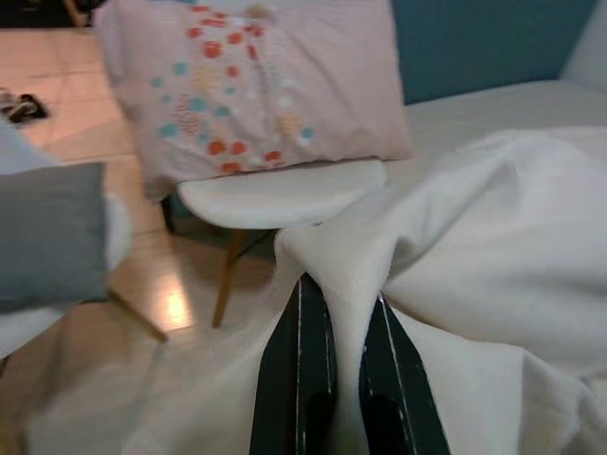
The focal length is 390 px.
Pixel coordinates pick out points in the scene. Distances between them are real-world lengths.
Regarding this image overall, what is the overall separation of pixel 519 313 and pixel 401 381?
74 mm

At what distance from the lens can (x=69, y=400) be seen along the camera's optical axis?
882 mm

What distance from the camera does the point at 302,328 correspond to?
80mm

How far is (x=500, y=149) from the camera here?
153 mm

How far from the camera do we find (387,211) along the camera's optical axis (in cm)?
11.3

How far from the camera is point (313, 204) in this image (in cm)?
77.8

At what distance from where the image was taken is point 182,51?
0.736 meters

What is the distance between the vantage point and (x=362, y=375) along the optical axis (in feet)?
0.244

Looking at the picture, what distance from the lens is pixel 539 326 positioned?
125 mm

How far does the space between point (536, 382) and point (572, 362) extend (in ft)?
0.065

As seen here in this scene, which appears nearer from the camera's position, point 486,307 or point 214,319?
point 486,307

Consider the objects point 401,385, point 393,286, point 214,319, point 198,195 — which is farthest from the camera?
point 214,319

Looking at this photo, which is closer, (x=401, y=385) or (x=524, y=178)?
(x=401, y=385)

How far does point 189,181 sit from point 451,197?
2.430 feet

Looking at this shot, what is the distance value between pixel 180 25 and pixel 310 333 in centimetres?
81.2

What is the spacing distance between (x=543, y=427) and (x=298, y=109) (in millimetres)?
732

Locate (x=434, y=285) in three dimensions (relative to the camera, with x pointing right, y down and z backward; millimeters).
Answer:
(39, 19, -118)

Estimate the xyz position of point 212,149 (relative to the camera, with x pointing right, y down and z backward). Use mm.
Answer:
(-188, -150, -783)

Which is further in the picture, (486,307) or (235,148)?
(235,148)

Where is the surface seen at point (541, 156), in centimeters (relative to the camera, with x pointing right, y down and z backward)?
(9.7, -2.8, -16.1)

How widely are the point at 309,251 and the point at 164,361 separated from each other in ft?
3.237

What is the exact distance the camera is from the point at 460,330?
120 millimetres

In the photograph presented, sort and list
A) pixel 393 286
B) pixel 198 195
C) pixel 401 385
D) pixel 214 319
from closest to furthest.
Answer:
pixel 401 385 < pixel 393 286 < pixel 198 195 < pixel 214 319
